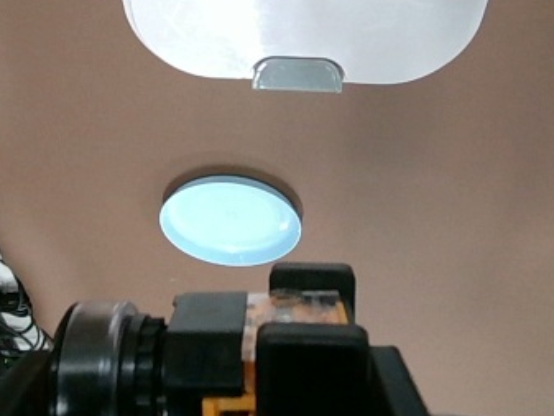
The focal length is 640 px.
Operator: Which is further into the scene, the spot at pixel column 431, row 69 or the spot at pixel column 421, row 382?
Robot: The spot at pixel column 421, row 382.
Operator: How much distance separates the camera from the spot at pixel column 446, row 411?
Robot: 140.0 centimetres.
Operator: How far does the camera sit from the spot at pixel column 247, row 400?
Robot: 14.8 centimetres.
Operator: what depth is the spot at pixel column 97, row 180 at
Robot: 82.1 centimetres.
Operator: From the camera, how far is the spot at pixel column 83, row 73?
Robot: 67.0 centimetres.
Operator: The spot at pixel column 119, row 313: less than 24 centimetres from camera?
Robot: Yep.
